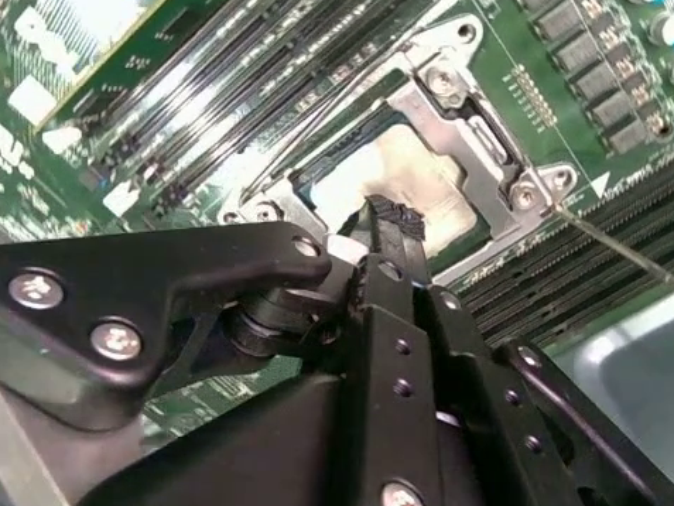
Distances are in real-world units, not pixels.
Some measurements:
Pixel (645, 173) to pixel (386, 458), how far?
Roughly 15.2 centimeters.
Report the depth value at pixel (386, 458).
Roughly 6.7 centimeters.
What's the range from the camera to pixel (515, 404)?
Roughly 9.4 centimeters.
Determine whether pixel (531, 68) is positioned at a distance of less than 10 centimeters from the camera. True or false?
False.
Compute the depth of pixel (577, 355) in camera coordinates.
Roughly 20.7 centimeters.
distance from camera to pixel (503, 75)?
Roughly 16.4 centimeters.
